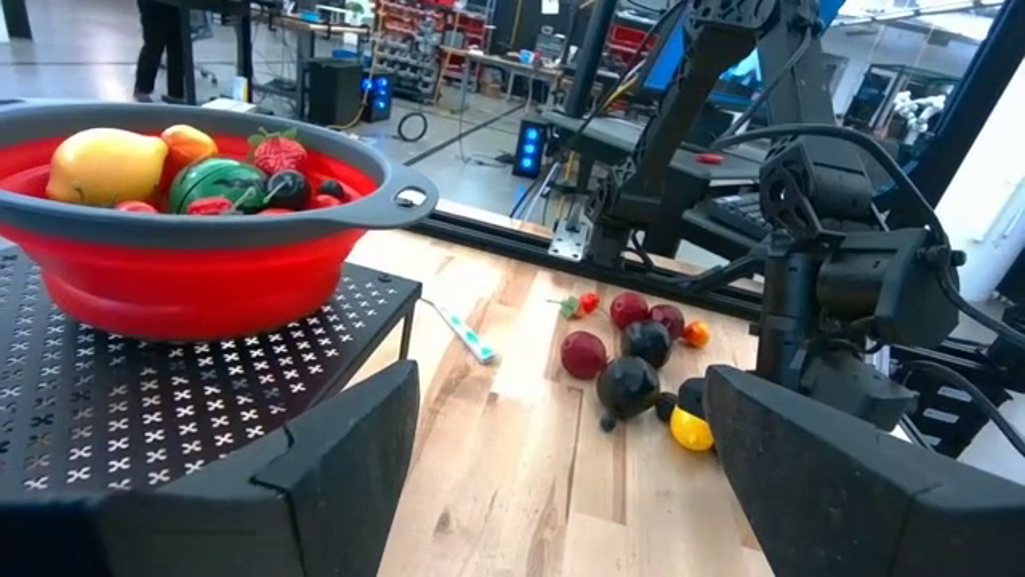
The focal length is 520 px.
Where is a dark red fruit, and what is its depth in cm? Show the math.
Location: (582, 351)
Edge pixels: (583, 332), (583, 379)
Apparent size = 379 - 332 = 47 px
Physical size ≈ 4.8 cm
Distance from the camera = focal length * physical size / apparent size = 520 * 4.8 / 47 = 53.1 cm
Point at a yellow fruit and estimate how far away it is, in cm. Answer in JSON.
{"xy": [108, 159], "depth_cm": 26.5}
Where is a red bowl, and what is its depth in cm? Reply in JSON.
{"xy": [162, 278], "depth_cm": 20.1}
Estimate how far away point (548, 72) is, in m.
4.26
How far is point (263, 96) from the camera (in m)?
3.56
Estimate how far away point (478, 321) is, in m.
0.58
